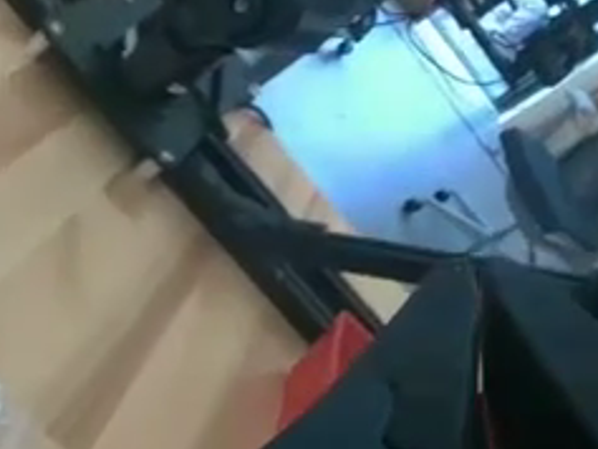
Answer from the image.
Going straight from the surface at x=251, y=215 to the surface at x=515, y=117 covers 316.0 cm.
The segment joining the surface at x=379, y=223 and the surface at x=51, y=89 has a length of 247.8 cm.
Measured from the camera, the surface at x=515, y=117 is 355.3 cm away.
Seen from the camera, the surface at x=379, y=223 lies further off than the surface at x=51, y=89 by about 243.5 cm.
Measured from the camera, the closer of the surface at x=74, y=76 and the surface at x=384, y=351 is the surface at x=384, y=351.
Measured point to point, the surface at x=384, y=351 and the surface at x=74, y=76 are 52.0 cm apart.
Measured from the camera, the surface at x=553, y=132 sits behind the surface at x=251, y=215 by 289.7 cm.
